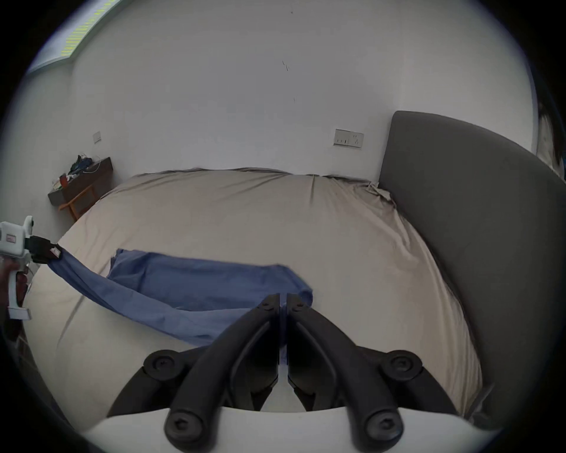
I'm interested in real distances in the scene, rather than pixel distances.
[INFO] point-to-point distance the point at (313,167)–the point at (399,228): 62.1 cm
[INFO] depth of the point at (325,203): 72.4 cm
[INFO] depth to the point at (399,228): 59.5 cm
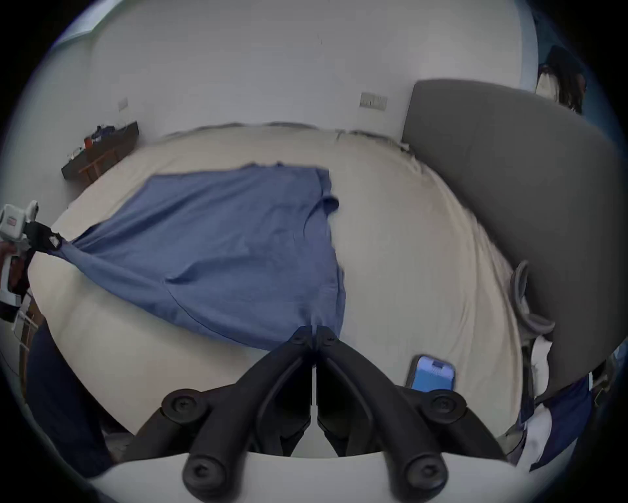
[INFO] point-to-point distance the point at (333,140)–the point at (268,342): 93.6 cm
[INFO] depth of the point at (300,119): 105.8 cm
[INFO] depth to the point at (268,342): 19.7 cm
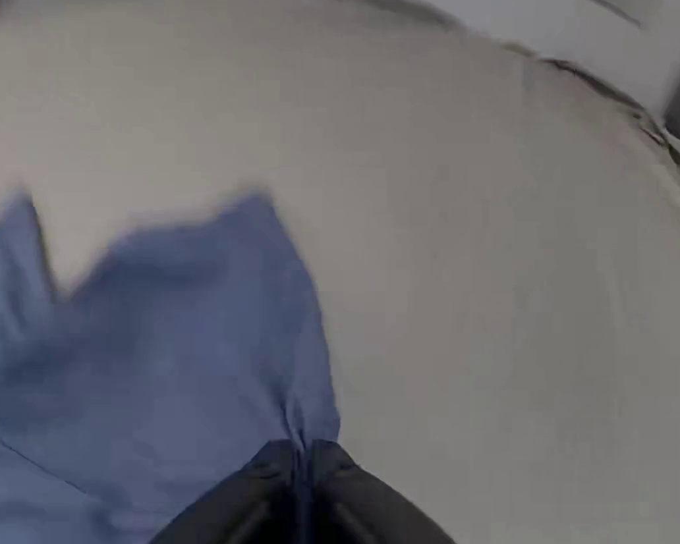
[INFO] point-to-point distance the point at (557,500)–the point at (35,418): 30.0 cm
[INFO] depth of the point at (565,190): 35.3 cm
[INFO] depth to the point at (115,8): 64.9 cm
